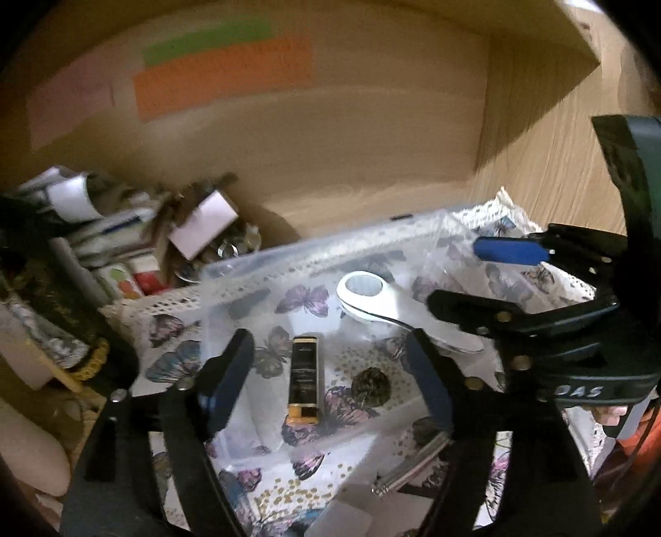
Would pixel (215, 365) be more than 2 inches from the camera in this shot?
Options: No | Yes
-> Yes
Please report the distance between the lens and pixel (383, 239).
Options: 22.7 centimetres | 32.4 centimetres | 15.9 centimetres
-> 32.4 centimetres
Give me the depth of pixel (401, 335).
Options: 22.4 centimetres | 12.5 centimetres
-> 22.4 centimetres
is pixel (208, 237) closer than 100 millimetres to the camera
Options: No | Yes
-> No
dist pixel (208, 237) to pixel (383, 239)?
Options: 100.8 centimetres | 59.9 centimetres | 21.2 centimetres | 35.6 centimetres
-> 21.2 centimetres
